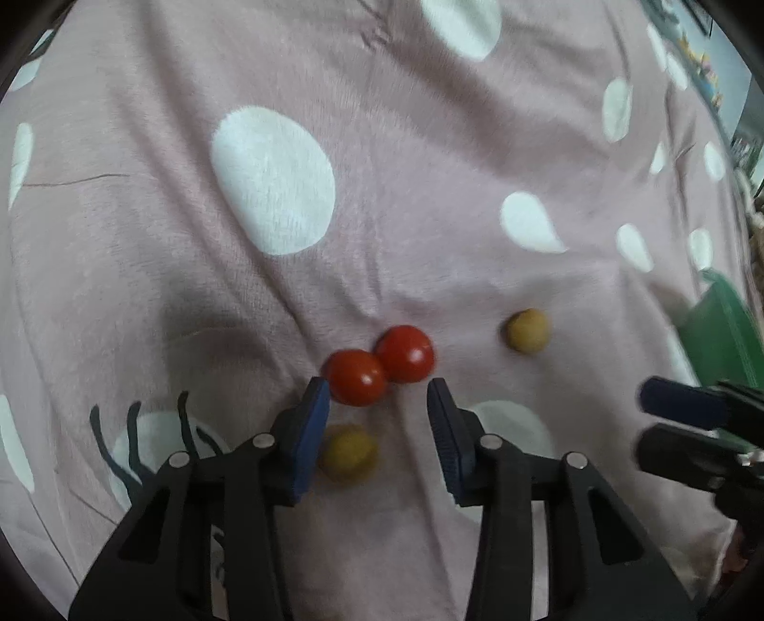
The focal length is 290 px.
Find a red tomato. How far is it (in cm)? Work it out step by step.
Position in the image: (404, 350)
Opposite edges: (392, 327), (420, 380)
Apparent span = √((420 − 392)² + (380 − 327)²) = 60 px
Actual span ≈ 3.1 cm
Depth = focal length × actual span ÷ apparent span = 290 × 3.1 ÷ 60 = 15.0 cm
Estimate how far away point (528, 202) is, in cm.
21.3
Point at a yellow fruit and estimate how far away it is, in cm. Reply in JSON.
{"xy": [348, 454], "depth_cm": 11.3}
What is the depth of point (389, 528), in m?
0.11
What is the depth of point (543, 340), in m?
0.16
